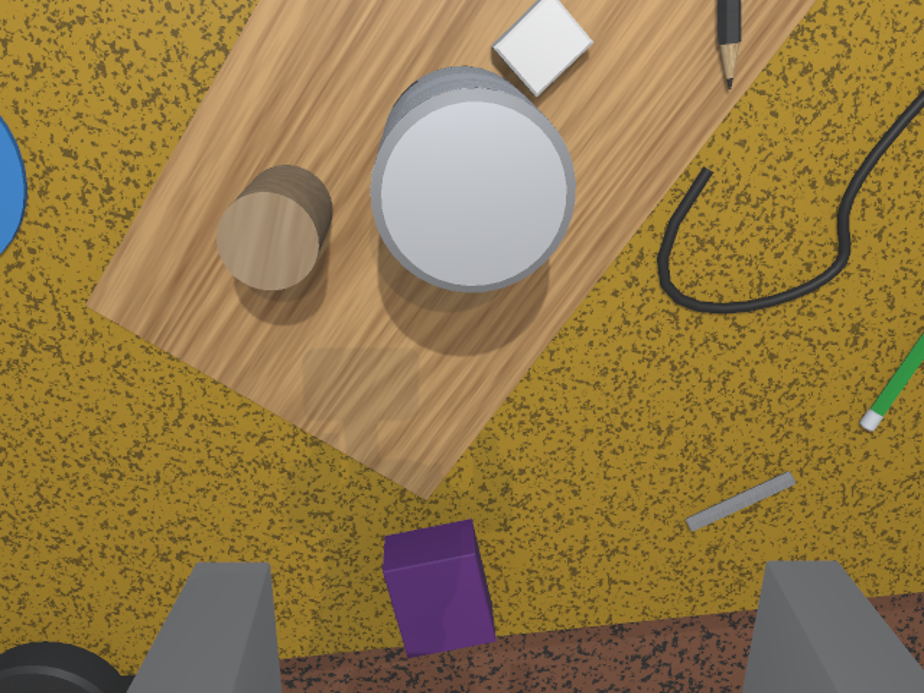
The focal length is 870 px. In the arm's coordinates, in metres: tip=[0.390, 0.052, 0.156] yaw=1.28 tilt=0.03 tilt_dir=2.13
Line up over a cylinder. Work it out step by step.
Cylinder: pixel (275, 228)
Going straight down, the gripper lands at: (456, 228)
Error right in the picture ~ -0.073 m
Error up in the picture ~ -0.013 m
Picture right, in the arm's axes = (cos(yaw), sin(yaw)) = (cos(1.28), sin(1.28)) = (0.287, 0.958)
Picture up, in the arm's axes = (-sin(yaw), cos(yaw)) = (-0.958, 0.287)
Move = error right * picture right + error up * picture up = -0.073 * (0.287, 0.958) + (-0.013) * (-0.958, 0.287) = (-0.008, -0.074) m
Target = tip + move = (0.390, 0.052) + (-0.008, -0.074) = (0.382, -0.022) m
Length of the move = sqrt((-0.008)**2 + (-0.074)**2) = 0.074 m
Lined up already (within 0.02 m)? 0.074 >= 0.02, so no
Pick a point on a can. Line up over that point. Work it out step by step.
Can: pixel (471, 182)
Going straight down, the gripper lands at: (456, 228)
Error right in the picture ~ 0.005 m
Error up in the picture ~ 0.016 m
Picture right, in the arm's axes = (cos(yaw), sin(yaw)) = (cos(1.28), sin(1.28)) = (0.287, 0.958)
Picture up, in the arm's axes = (-sin(yaw), cos(yaw)) = (-0.958, 0.287)
Move = error right * picture right + error up * picture up = 0.005 * (0.287, 0.958) + 0.016 * (-0.958, 0.287) = (-0.014, 0.009) m
Target = tip + move = (0.390, 0.052) + (-0.014, 0.009) = (0.376, 0.061) m
Length of the move = sqrt((-0.014)**2 + 0.009**2) = 0.017 m
Lined up already (within 0.02 m)? 0.017 < 0.02, so yes
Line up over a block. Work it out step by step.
Block: pixel (542, 44)
Going straight down, the gripper lands at: (456, 228)
Error right in the picture ~ 0.040 m
Error up in the picture ~ 0.059 m
Picture right, in the arm's axes = (cos(yaw), sin(yaw)) = (cos(1.28), sin(1.28)) = (0.287, 0.958)
Picture up, in the arm's axes = (-sin(yaw), cos(yaw)) = (-0.958, 0.287)
Move = error right * picture right + error up * picture up = 0.040 * (0.287, 0.958) + 0.059 * (-0.958, 0.287) = (-0.045, 0.055) m
Target = tip + move = (0.390, 0.052) + (-0.045, 0.055) = (0.345, 0.107) m
Length of the move = sqrt((-0.045)**2 + 0.055**2) = 0.071 m
Lined up already (within 0.02 m)? 0.071 >= 0.02, so no
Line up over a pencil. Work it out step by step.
Pencil: pixel (894, 386)
Going straight down, the gripper lands at: (456, 228)
Error right in the picture ~ 0.239 m
Error up in the picture ~ -0.113 m
Picture right, in the arm's axes = (cos(yaw), sin(yaw)) = (cos(1.28), sin(1.28)) = (0.287, 0.958)
Picture up, in the arm's axes = (-sin(yaw), cos(yaw)) = (-0.958, 0.287)
Move = error right * picture right + error up * picture up = 0.239 * (0.287, 0.958) + (-0.113) * (-0.958, 0.287) = (0.177, 0.197) m
Target = tip + move = (0.390, 0.052) + (0.177, 0.197) = (0.567, 0.249) m
Length of the move = sqrt(0.177**2 + 0.197**2) = 0.265 m
Lined up already (within 0.02 m)? 0.265 >= 0.02, so no
